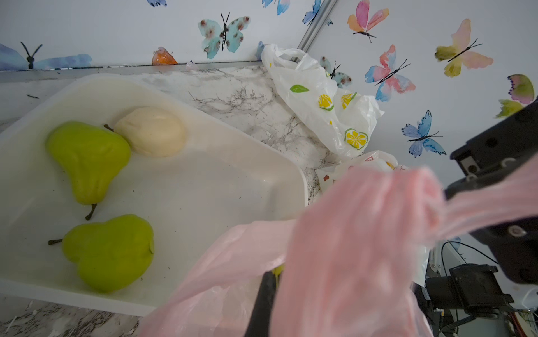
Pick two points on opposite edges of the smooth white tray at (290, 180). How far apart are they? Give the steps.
True span ≈ 25.8 cm
Opposite edges: (131, 315), (165, 94)
Apparent span = √((165 - 131)² + (315 - 94)²) = 224 px
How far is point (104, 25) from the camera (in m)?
0.310
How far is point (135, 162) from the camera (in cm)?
29.1
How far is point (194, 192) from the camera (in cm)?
31.3
